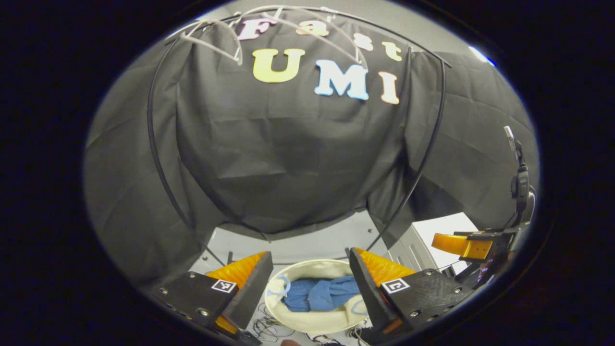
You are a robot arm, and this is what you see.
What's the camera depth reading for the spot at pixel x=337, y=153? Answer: About 942 millimetres.
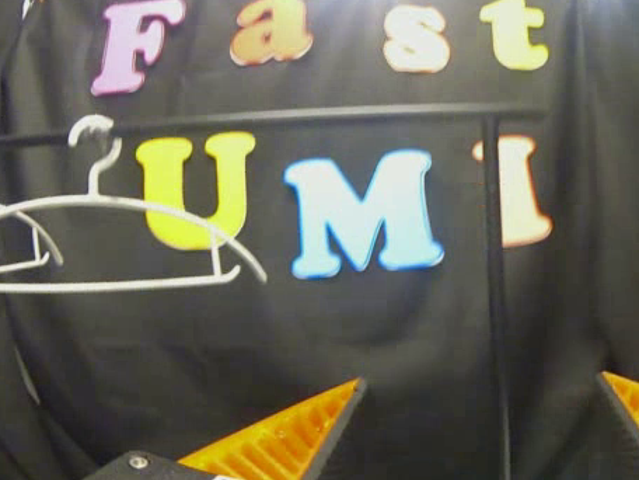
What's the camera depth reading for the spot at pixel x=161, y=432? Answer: About 976 millimetres.
